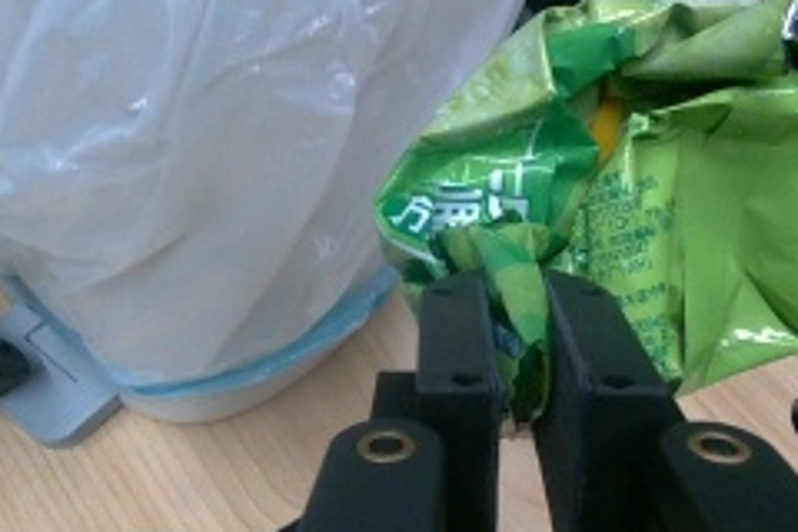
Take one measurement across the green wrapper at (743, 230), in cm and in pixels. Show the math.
True size ≈ 6.2 cm
Edges: (705, 5), (766, 362)
Size in pixels = √((766 − 705)² + (362 − 5)²) = 362 px
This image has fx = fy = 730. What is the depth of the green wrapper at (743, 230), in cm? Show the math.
Depth = focal length × true size / size in pixels = 730 × 6.2 / 362 = 12.5 cm
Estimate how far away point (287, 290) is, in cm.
24.1
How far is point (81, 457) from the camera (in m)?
0.304
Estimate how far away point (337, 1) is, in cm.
16.1
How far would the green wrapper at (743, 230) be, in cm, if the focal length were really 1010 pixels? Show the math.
Depth = focal length × true size / size in pixels = 1010 × 6.2 / 362 = 17.3 cm
